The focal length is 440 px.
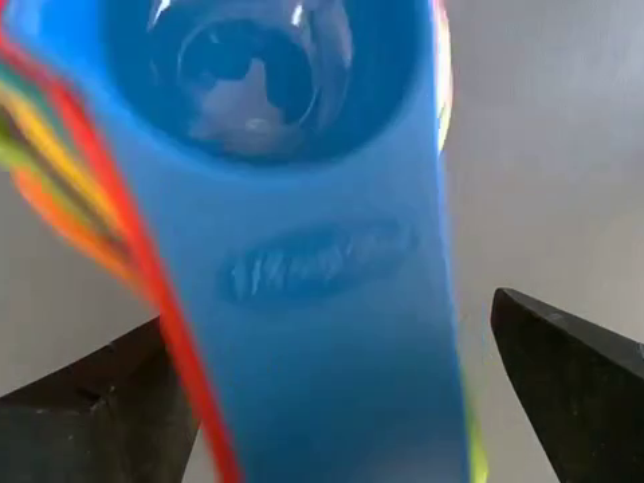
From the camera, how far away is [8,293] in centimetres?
12.1

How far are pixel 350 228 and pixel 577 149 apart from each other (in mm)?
139

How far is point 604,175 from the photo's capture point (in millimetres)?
163

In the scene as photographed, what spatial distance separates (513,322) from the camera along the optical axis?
9.7 cm

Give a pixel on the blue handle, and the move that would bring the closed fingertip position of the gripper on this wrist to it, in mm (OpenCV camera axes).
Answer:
(332, 322), offset (-11, -7, -44)

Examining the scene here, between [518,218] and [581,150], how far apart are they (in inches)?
1.59

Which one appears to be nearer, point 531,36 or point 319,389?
point 319,389

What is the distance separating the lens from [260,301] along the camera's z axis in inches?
2.54

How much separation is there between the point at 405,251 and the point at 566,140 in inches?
5.18

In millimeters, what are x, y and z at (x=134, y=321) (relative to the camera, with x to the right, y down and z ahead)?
(-53, 23, 125)

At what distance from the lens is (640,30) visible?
0.180 metres

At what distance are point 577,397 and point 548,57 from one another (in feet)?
0.469

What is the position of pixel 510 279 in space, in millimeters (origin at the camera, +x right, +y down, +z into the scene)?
(65, 13, 149)

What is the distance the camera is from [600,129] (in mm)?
167

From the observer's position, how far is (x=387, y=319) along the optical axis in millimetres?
66

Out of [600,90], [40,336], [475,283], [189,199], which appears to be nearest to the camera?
[189,199]

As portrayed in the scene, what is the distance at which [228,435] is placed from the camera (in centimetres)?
6.7

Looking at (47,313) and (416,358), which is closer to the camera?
(416,358)
